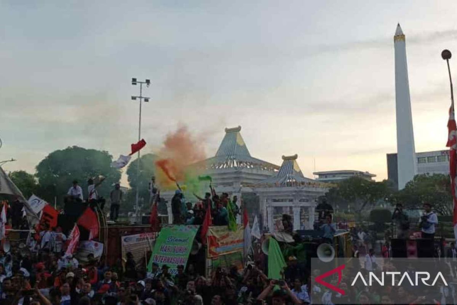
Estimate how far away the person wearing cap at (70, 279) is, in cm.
904.3
